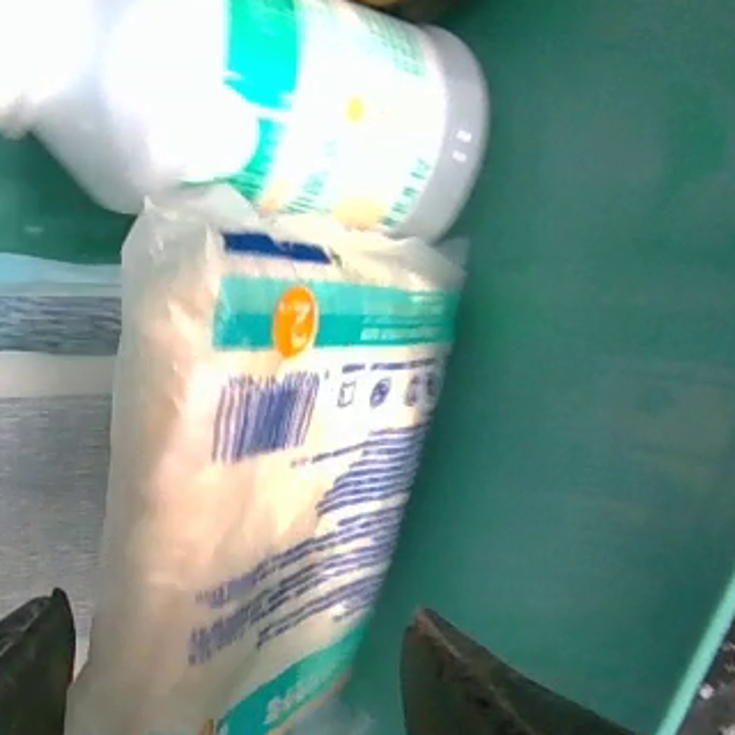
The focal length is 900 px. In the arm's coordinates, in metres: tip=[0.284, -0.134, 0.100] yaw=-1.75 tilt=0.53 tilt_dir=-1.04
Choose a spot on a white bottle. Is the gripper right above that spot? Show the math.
White bottle: pixel (164, 67)
Spot straight below the gripper: (232, 619)
Gap right in the image ≈ 0.004 m
Gap up in the image ≈ 0.080 m
Image right, in the arm's axes = (cos(yaw), sin(yaw)) = (cos(-1.75), sin(-1.75)) = (-0.178, -0.984)
Image up, in the arm's axes = (-sin(yaw), cos(yaw)) = (0.984, -0.178)
Move = gap right × image right + gap up × image up = 0.004 × (-0.178, -0.984) + 0.080 × (0.984, -0.178) = (0.078, -0.018) m
Goal = tip + move = (0.284, -0.134) + (0.078, -0.018) = (0.362, -0.152) m
Distance to move = √(0.078² + (-0.018)²) = 0.080 m
Lined up (within 0.02 m)? 0.080 ≥ 0.02, so no
